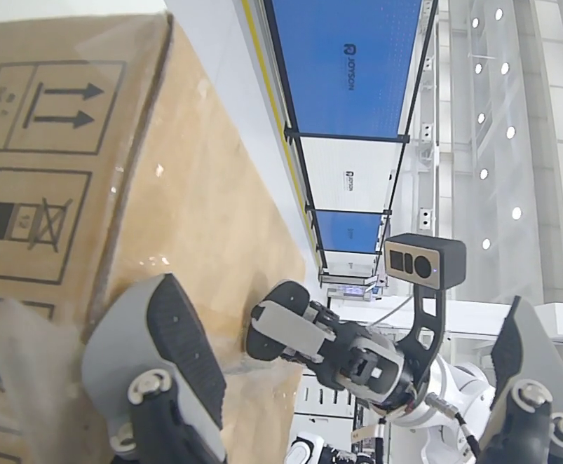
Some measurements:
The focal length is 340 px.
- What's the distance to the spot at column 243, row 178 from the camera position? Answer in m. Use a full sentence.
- Along the camera's viewing axis, the spot at column 243, row 178 is 0.191 m out.
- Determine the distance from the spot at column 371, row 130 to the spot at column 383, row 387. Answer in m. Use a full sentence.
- The Euclidean distance from the spot at column 371, row 130 to the spot at column 383, row 387 measures 3.056 m.
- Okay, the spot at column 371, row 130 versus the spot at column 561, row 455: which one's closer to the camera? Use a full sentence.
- Of the spot at column 371, row 130 and the spot at column 561, row 455, nearest the camera position is the spot at column 561, row 455.
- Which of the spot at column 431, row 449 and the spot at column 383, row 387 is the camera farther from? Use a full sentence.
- As for the spot at column 431, row 449 and the spot at column 383, row 387, the farther away is the spot at column 431, row 449.
